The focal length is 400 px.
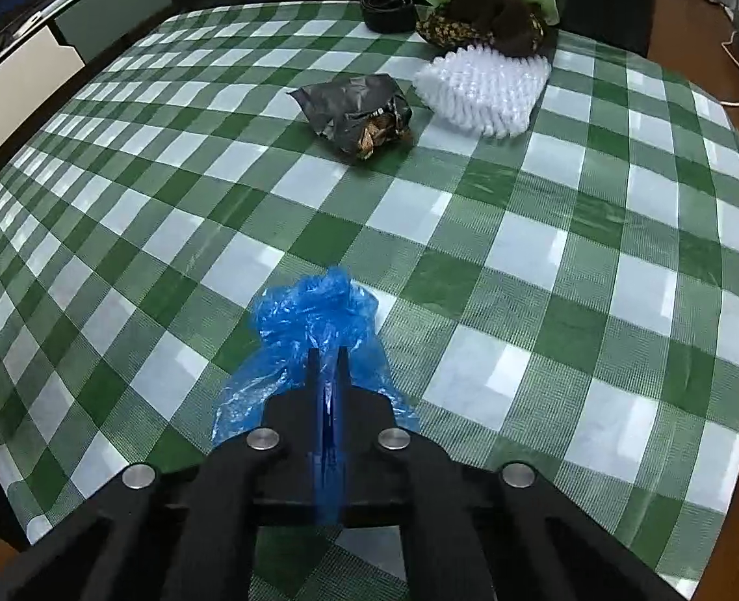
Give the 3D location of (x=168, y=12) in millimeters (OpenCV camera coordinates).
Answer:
(-712, -1042, 1033)

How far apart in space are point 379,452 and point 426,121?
0.624ft

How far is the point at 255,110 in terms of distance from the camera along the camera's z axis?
246 mm

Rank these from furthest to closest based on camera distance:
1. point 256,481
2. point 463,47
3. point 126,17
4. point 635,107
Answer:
point 126,17
point 463,47
point 635,107
point 256,481

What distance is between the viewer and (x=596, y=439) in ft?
0.40

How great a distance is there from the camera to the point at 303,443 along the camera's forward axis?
84 millimetres

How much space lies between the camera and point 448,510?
2.40 inches

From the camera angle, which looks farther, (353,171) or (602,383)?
(353,171)

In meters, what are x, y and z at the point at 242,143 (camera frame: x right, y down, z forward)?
(-0.079, -0.099, 0.229)

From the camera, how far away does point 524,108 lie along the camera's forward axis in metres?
0.18

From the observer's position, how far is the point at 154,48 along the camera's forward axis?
0.38m

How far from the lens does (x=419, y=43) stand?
0.26 metres

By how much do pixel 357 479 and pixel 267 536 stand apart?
7.9cm

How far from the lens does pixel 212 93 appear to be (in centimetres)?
27.0

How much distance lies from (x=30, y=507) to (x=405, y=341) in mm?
212

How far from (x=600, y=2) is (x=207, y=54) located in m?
0.36

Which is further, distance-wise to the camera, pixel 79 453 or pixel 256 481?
pixel 79 453
